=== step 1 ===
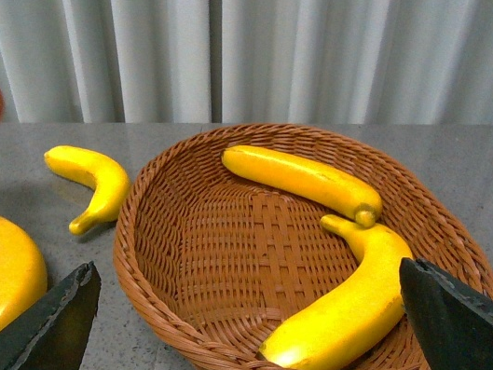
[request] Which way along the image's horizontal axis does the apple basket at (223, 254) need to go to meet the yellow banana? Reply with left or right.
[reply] right
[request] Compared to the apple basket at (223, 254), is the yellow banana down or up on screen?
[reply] up
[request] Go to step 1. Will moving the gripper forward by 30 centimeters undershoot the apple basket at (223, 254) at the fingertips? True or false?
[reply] false
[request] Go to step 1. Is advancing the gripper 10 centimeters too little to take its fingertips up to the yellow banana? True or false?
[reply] true
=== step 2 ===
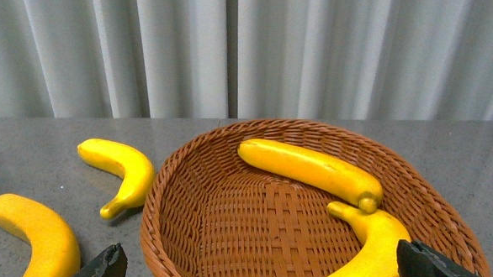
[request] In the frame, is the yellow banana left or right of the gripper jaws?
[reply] right
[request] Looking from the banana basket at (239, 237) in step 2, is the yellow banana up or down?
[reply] up
